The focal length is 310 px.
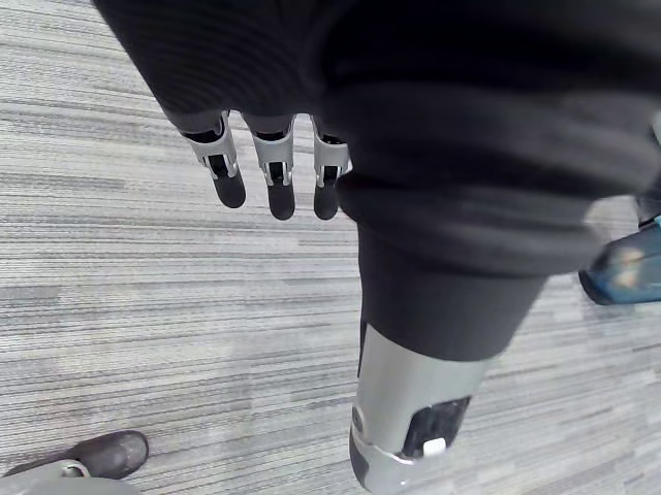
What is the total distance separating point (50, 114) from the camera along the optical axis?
20.86 inches

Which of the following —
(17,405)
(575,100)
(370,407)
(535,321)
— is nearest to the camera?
(575,100)

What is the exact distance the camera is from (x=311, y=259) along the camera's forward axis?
64.3 centimetres

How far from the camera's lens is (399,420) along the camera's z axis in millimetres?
90

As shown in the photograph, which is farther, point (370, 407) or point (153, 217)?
point (153, 217)

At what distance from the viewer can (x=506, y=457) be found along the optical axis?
713 mm

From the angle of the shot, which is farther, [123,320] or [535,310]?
[535,310]

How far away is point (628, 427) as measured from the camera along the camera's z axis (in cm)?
88.9

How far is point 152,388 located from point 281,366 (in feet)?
0.673

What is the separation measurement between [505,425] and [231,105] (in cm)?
88.6

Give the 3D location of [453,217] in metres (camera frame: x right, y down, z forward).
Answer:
(0.022, -0.008, 0.060)

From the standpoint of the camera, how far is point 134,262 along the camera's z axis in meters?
0.530

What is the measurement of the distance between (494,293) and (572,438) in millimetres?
1033

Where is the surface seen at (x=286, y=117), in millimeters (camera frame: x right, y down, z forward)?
(-16, -42, 94)

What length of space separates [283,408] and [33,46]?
2.567ft

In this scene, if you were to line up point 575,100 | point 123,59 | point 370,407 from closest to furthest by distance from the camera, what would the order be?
point 575,100 < point 370,407 < point 123,59

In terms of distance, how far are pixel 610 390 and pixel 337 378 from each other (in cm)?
85.3

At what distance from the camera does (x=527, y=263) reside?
60 millimetres

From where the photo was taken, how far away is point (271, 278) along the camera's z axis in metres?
0.604

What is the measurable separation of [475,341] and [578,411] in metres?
1.045

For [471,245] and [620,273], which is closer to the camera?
[471,245]

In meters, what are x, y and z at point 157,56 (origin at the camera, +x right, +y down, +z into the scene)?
(-0.038, -0.043, 0.066)

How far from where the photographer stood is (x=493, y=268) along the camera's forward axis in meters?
0.062
